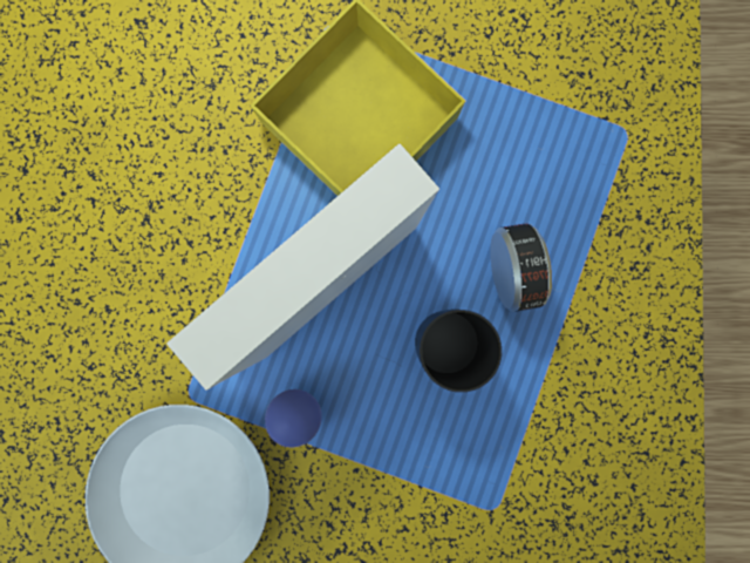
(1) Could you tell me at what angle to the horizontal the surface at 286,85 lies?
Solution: ~90 deg
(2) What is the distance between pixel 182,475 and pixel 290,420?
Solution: ~15cm
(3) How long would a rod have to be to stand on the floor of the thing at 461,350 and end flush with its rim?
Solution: ~8cm
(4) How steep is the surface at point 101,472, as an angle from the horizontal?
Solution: ~42 deg
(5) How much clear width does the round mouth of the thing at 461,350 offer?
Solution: ~7cm
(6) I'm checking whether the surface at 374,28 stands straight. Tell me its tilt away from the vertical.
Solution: ~0 deg
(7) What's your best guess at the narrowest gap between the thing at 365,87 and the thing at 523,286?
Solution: ~11cm
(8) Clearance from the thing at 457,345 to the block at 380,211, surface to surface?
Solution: ~8cm
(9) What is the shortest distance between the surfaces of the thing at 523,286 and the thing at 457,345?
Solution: ~3cm
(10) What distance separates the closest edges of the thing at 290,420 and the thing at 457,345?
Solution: ~11cm
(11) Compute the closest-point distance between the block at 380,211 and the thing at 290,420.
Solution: ~4cm
